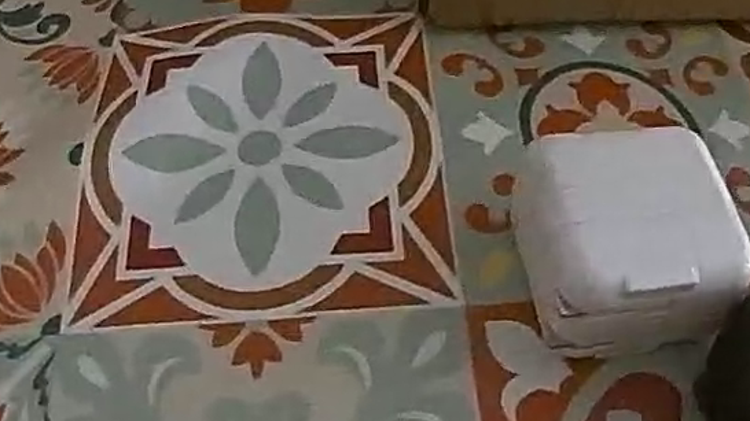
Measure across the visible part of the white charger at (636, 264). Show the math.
True span ≈ 4.8 cm
Edge pixels: (617, 130), (649, 346)
Apparent span = √((649 - 617)² + (346 - 130)²) = 218 px
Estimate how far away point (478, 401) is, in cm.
18.0
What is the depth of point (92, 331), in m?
0.179
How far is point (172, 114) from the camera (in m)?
0.212
